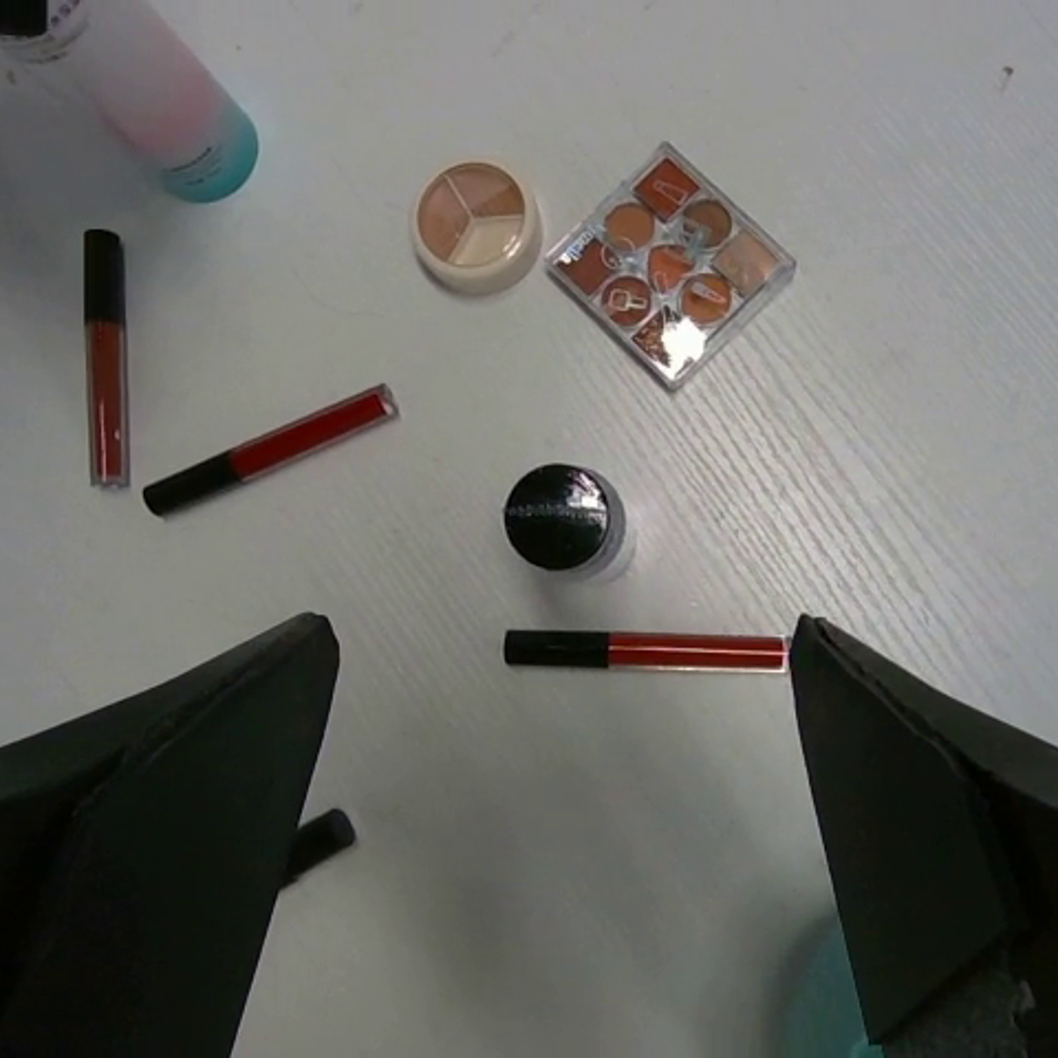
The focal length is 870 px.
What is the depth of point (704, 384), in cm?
32.6
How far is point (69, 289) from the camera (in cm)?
35.5
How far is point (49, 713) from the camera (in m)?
0.341
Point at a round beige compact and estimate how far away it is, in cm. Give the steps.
Pixel: (477, 230)
Endpoints: (432, 182), (523, 274)
Size in the image = √((523 - 432)² + (274 - 182)²) = 129 px
True size ≈ 4.9 cm
Distance = focal length × true size / size in the image = 870 × 4.9 / 129 = 33.0 cm
